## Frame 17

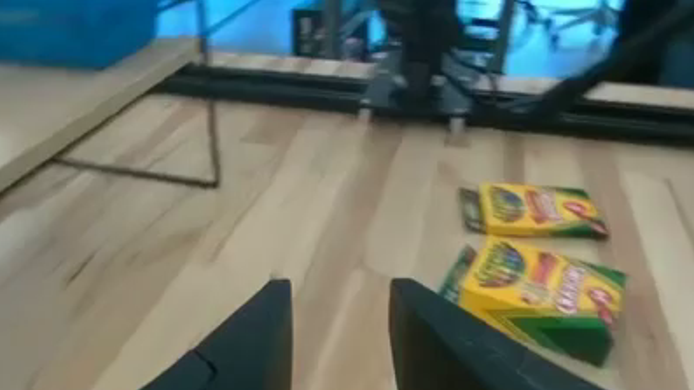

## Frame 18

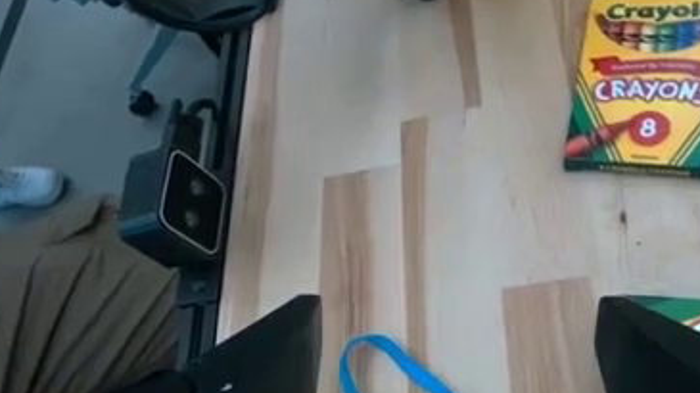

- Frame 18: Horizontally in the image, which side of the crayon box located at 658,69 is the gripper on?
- left
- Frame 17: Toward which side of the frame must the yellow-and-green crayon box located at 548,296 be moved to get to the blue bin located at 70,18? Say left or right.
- left
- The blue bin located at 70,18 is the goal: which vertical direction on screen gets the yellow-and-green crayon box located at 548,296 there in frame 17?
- up
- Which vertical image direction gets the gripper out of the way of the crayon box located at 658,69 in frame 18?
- down
